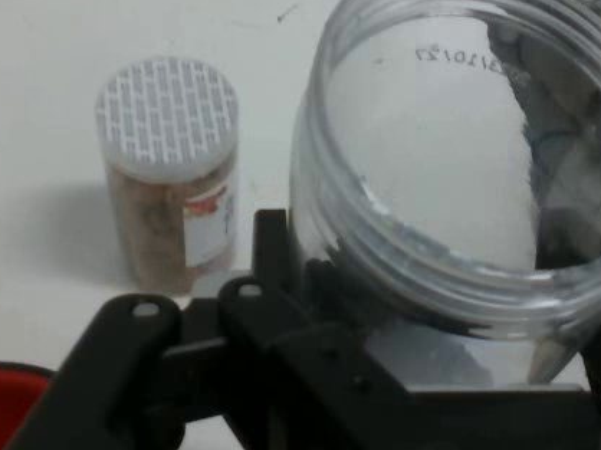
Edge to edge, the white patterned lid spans 6.1 cm.
